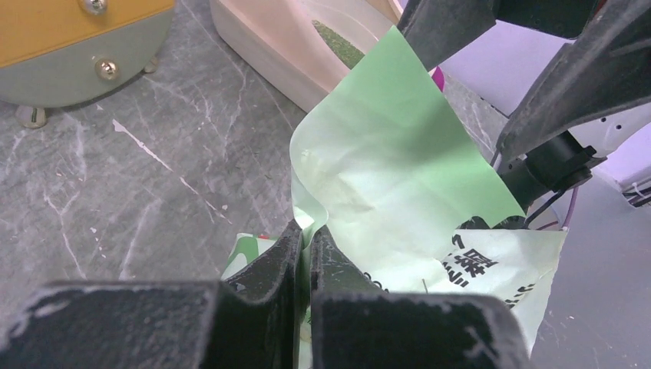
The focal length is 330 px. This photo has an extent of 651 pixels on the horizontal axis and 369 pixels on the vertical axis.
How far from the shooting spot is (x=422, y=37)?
0.128 meters

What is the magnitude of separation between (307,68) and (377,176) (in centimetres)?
32.9

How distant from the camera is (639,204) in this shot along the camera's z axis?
694mm

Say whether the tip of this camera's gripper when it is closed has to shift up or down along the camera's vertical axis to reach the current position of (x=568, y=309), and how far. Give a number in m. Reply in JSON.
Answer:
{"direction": "down", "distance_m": 0.158}

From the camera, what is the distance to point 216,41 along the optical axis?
0.540m

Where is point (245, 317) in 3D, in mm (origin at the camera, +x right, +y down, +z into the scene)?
(-10, 17, 43)

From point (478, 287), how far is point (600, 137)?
0.388 metres

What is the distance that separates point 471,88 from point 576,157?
15.57 inches

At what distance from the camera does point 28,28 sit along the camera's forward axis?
11.04 inches

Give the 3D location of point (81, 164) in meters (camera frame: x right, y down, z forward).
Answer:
(-0.264, -0.024, 0.356)

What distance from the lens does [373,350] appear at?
3.0 centimetres

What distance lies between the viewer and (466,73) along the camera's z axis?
773 millimetres

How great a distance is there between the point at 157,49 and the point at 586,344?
691 mm

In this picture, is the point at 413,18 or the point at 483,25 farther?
the point at 483,25

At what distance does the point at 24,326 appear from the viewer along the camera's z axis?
0.104ft

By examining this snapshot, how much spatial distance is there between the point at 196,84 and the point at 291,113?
5.55 inches

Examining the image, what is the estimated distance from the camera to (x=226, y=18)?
0.480 metres

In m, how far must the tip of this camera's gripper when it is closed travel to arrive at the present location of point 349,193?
0.023

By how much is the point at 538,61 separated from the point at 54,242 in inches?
33.68

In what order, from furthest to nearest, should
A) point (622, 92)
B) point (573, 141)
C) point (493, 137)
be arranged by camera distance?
point (493, 137) > point (573, 141) > point (622, 92)

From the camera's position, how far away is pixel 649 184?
678 millimetres

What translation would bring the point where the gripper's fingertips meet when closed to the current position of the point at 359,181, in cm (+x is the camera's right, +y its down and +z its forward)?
(2.2, -2.0, 0.2)

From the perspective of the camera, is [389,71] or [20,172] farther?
[20,172]

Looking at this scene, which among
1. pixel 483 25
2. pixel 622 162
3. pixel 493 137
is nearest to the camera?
pixel 483 25

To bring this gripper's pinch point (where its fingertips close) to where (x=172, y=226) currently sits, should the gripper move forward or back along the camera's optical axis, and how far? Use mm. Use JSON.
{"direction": "forward", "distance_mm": 204}

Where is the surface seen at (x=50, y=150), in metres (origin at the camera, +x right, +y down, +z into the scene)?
(-0.296, -0.039, 0.353)

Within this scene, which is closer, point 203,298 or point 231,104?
point 203,298
